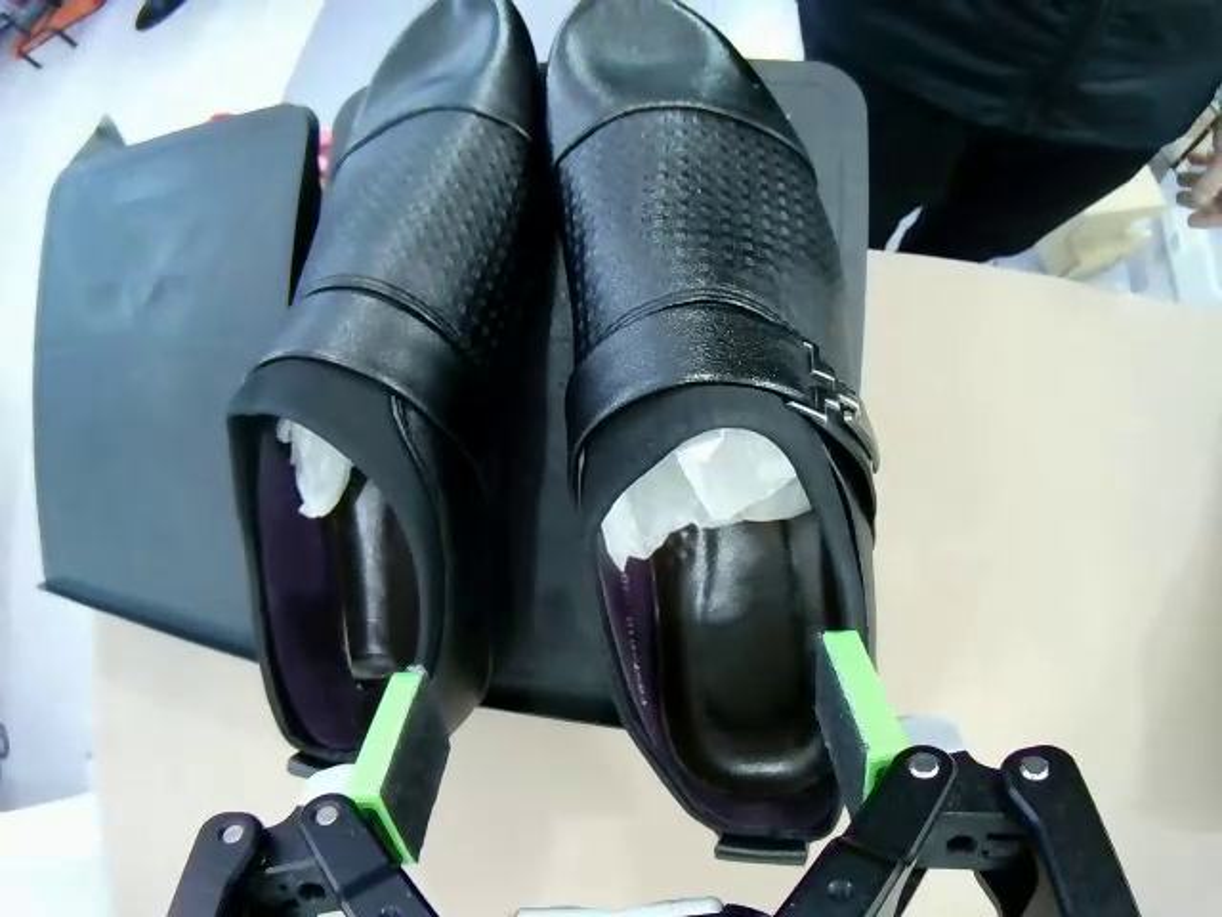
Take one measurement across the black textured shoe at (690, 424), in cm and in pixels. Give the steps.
True span ≈ 6.9 cm
Edge pixels: (570, 434), (862, 411)
Apparent span = sqrt((862 - 570)^2 + (434 - 411)^2) = 293 px
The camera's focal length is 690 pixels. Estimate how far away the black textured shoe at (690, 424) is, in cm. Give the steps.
Depth = focal length * true span / apparent span = 690 * 6.9 / 293 = 16.2 cm
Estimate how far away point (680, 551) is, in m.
0.177
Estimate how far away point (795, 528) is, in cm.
17.3
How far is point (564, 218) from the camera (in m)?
0.198
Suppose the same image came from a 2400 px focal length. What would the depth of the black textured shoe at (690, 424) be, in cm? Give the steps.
Depth = focal length * true span / apparent span = 2400 * 6.9 / 293 = 56.5 cm
